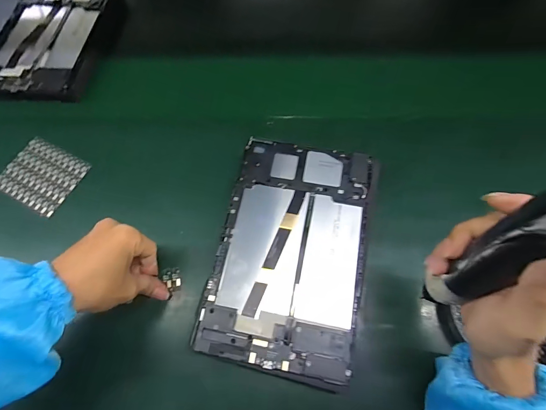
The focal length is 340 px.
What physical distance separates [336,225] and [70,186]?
0.328 m

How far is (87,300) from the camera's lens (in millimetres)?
286

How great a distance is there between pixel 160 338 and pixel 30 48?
460 mm

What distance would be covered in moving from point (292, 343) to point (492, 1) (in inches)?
28.60

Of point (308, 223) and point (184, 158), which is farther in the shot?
point (184, 158)

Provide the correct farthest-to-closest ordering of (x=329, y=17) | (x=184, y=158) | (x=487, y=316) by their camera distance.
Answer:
(x=329, y=17) → (x=184, y=158) → (x=487, y=316)

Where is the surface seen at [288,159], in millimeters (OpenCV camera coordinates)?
(19, -54, 398)

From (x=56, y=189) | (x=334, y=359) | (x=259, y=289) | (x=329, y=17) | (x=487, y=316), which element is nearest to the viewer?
(x=487, y=316)

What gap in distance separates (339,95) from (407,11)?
42.0 centimetres

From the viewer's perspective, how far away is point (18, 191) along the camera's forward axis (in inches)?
16.60

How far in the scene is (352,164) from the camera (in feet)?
1.279

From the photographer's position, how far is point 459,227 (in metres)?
0.238

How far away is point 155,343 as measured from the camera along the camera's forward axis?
0.364 metres

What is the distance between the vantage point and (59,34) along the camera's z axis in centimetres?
51.0

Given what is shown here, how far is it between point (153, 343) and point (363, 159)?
1.009 ft

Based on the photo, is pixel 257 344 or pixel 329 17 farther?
pixel 329 17

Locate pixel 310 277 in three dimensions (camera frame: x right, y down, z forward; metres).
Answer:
(0.039, 0.075, 0.351)

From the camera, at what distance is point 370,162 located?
1.280ft

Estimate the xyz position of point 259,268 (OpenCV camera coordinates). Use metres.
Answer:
(-0.013, 0.066, 0.350)

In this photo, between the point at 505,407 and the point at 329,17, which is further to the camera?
the point at 329,17

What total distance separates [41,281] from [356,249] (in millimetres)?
284

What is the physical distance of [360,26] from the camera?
0.791 meters

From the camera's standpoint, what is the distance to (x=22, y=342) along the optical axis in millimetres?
240
